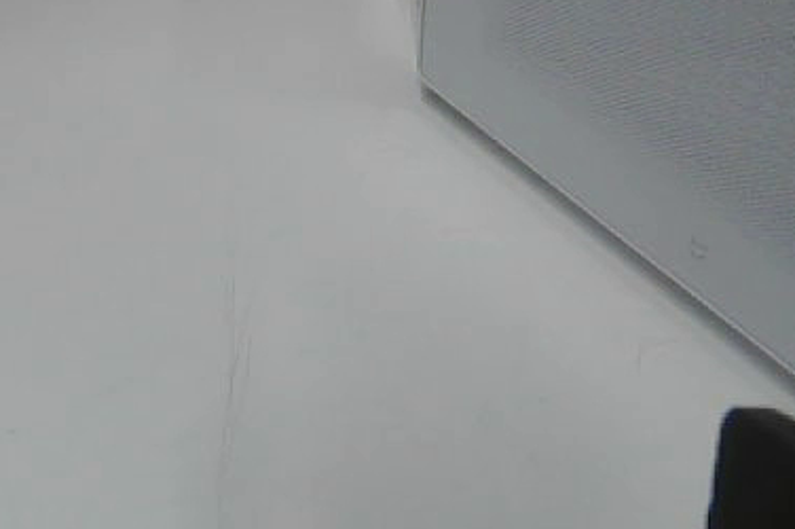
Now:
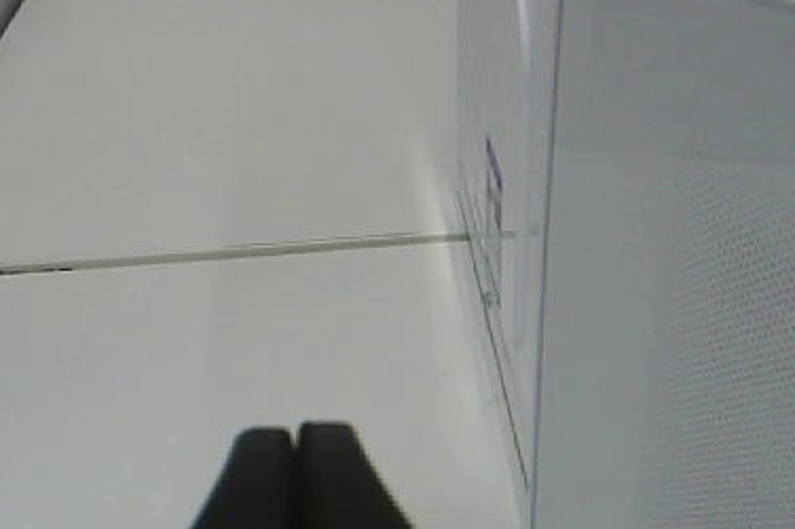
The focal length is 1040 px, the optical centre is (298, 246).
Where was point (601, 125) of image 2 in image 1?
out of view
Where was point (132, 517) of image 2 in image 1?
[124, 63]
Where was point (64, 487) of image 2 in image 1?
[70, 44]
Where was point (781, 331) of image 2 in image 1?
out of view
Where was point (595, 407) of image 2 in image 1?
out of view
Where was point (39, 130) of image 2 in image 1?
out of view
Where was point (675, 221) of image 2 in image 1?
out of view
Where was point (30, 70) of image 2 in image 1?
out of view
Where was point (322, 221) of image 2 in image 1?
out of view
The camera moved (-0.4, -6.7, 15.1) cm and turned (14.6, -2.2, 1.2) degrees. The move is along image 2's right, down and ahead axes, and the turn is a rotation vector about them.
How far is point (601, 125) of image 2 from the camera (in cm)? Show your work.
Same point in image 1: out of view, so can't triangulate
Depth ≈ 28.3 cm
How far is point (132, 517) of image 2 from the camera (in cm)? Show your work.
Same point in image 1: (124, 63)
Lens distortion: small
With the camera's turn undone = (124, 63) rotated by (-14.6, 2.2, -1.2) degrees = (166, 334)
Parallax in y = 334 - 517 = -183 px
Pixels from centre = 334 - 246 = 88 px
Depth = (focal length · move down - pixels from centre · move ahead) / parallax = (1040 · (-6.7) - 88 · 15.1) / (-183) = (-6968 - 1328.8) / (-183) = -8296.8 / (-183) = 45.3 cm
